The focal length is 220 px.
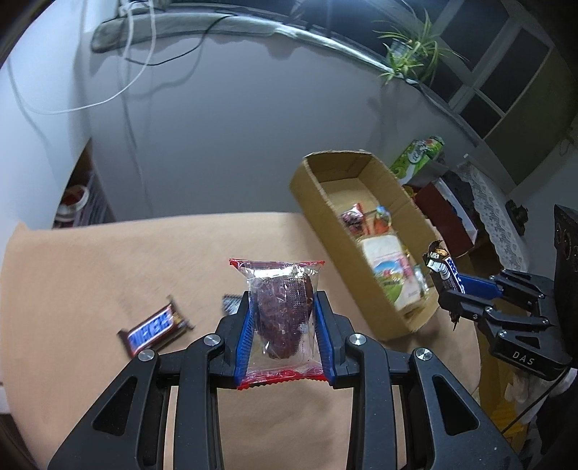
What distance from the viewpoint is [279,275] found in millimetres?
110

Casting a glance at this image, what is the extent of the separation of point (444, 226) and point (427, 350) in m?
0.850

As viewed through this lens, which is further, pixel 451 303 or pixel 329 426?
pixel 329 426

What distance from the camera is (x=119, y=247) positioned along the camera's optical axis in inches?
7.74

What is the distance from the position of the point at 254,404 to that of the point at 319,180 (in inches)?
12.44

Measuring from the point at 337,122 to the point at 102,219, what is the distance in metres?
0.861

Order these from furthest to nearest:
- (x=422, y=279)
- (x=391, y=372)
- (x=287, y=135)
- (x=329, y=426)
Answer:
1. (x=287, y=135)
2. (x=422, y=279)
3. (x=329, y=426)
4. (x=391, y=372)

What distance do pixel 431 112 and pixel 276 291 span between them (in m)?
0.881

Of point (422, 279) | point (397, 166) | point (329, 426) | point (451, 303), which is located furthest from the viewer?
point (397, 166)

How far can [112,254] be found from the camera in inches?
7.50

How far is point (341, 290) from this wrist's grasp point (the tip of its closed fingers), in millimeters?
157

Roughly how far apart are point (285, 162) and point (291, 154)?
3.9 centimetres

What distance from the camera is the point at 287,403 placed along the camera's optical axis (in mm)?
180

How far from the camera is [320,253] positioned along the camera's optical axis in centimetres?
28.4

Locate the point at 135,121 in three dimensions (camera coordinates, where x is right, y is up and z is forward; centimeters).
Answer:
(-39.4, 31.3, 42.6)

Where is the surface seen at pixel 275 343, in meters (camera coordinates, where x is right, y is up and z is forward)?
(-0.004, -0.049, 0.098)

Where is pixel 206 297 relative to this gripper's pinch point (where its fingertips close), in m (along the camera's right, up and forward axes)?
(-0.080, -0.023, 0.079)

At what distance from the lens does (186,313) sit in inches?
7.67

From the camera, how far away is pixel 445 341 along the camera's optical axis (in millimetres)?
280

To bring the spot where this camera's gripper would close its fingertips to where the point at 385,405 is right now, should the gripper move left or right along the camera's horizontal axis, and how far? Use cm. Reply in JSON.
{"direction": "right", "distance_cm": 2.9}

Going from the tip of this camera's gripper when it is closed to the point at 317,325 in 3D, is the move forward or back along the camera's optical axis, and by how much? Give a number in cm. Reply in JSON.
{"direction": "back", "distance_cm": 3.3}

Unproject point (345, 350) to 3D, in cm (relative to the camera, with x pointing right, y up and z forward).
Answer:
(2.3, -4.2, 7.5)

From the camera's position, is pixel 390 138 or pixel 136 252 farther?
pixel 390 138

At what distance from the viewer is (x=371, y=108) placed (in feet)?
1.874

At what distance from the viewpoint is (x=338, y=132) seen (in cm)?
64.4

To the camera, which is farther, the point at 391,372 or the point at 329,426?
the point at 329,426

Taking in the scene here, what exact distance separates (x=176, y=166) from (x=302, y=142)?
40.6 centimetres
